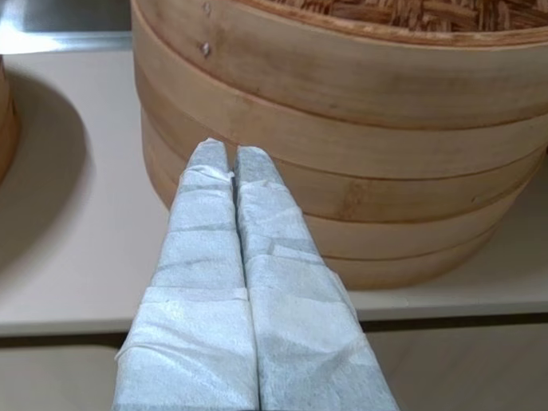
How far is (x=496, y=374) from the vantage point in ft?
1.368

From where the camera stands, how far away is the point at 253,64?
0.237m

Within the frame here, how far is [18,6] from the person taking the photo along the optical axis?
0.515 m

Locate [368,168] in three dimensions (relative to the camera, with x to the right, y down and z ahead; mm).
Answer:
(45, -18, 265)

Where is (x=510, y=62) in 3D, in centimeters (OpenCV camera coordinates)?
(9.6, -5.9, 22.8)

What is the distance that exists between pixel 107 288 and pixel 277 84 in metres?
0.160

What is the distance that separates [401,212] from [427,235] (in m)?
0.029

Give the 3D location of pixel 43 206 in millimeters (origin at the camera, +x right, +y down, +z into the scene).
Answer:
(-156, 1, 331)

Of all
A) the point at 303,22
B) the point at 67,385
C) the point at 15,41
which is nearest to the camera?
the point at 303,22

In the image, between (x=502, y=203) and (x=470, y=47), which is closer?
(x=470, y=47)

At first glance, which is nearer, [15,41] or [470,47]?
[470,47]

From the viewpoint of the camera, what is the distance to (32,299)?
291 mm

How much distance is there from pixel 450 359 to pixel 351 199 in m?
0.177

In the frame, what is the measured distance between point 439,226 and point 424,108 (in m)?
0.088

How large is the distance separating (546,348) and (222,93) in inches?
11.66

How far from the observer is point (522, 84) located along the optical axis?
242mm

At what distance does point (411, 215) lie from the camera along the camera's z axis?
29.2 centimetres

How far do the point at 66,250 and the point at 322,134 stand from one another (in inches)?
6.97

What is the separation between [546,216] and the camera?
39.9cm

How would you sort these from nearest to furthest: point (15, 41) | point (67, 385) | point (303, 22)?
point (303, 22)
point (67, 385)
point (15, 41)

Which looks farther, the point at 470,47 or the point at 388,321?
the point at 388,321

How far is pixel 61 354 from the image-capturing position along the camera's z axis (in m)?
0.305

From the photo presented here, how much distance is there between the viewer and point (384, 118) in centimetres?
24.3
